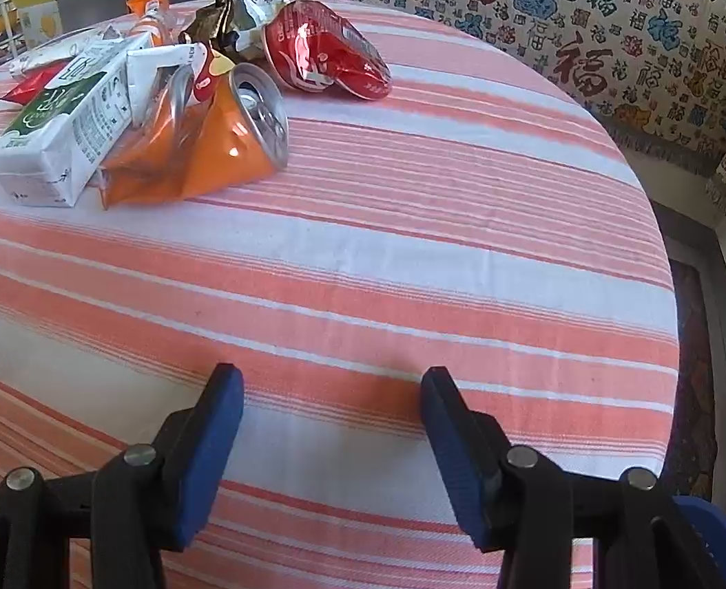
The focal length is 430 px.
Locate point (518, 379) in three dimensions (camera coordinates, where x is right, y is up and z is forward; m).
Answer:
(0.055, -0.030, 0.141)

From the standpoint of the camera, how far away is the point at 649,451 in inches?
4.89

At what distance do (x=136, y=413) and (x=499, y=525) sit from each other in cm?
11.1

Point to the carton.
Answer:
(63,131)

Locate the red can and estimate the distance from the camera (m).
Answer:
(324, 52), 0.218 m

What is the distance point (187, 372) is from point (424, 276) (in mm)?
96

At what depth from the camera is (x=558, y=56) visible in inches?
27.28

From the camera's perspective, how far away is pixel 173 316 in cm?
14.4

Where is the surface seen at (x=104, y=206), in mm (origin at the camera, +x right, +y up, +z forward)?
(-124, 41, 173)

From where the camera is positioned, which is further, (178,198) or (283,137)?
(283,137)

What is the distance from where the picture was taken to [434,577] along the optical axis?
99 mm

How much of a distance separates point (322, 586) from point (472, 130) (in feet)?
0.803

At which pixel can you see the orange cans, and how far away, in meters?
[214, 138], 0.160 meters

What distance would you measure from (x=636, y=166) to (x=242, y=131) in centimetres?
95.7

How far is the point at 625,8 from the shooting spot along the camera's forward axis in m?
0.553

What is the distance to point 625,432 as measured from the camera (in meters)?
0.129

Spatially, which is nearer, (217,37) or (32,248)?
(32,248)

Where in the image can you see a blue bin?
[717, 537]

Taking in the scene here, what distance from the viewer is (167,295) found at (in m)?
0.149

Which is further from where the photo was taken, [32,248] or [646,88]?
[646,88]

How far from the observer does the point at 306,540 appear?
0.104m
